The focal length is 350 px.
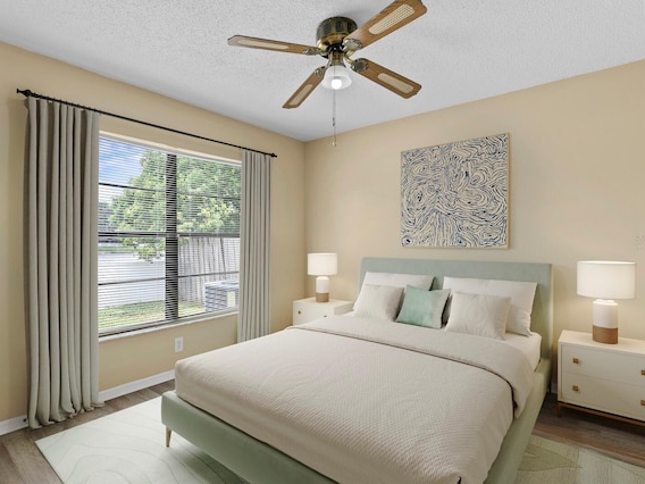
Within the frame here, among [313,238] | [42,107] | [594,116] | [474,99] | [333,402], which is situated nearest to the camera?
[333,402]

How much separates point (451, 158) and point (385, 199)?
824 mm

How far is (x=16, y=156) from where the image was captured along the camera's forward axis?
2.42m

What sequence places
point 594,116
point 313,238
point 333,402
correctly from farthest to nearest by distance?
point 313,238, point 594,116, point 333,402

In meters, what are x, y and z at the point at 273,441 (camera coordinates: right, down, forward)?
(-0.23, 0.93, 1.64)

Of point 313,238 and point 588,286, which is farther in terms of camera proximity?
point 313,238

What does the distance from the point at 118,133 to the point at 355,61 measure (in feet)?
6.99

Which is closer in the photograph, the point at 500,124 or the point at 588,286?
the point at 588,286

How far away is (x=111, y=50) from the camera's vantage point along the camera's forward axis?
247cm

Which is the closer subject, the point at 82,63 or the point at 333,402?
the point at 333,402

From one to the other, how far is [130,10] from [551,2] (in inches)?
95.0

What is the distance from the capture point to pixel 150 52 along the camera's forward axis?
249cm

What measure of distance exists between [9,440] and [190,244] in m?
1.96

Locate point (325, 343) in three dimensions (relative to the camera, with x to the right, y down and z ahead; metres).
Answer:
(0.02, 0.72, 2.49)

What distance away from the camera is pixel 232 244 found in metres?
4.00

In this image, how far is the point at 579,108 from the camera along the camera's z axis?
290 centimetres

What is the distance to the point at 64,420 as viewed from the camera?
2519 mm

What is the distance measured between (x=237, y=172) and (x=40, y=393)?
263cm

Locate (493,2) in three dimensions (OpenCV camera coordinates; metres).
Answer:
(0.95, -1.33, 1.99)

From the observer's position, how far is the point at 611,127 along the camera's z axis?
2785mm

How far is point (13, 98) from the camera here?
7.88 feet

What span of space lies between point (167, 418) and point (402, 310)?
2.00m

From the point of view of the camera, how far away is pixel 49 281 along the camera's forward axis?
2.47m
